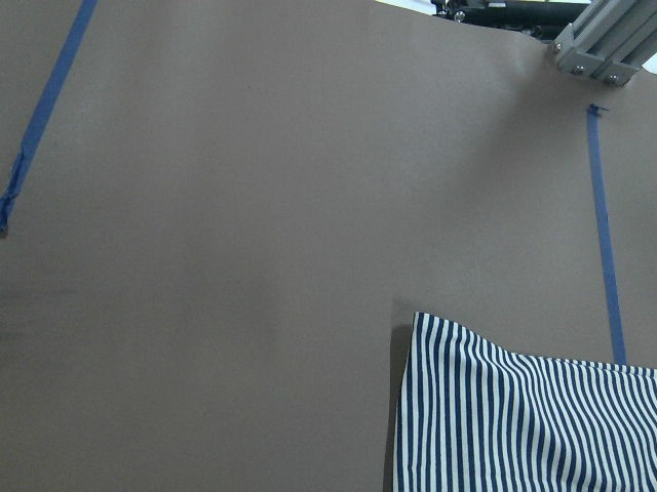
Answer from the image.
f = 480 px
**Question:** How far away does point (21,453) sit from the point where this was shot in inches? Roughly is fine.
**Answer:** About 9 inches.

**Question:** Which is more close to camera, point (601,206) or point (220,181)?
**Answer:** Point (220,181).

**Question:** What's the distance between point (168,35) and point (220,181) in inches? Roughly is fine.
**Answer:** About 5 inches.

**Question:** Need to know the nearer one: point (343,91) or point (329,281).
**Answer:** Point (329,281).

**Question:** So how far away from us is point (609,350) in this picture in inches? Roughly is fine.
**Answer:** About 13 inches.

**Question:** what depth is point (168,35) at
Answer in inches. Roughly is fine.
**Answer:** About 13 inches.

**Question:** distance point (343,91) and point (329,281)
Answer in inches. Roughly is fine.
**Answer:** About 6 inches.

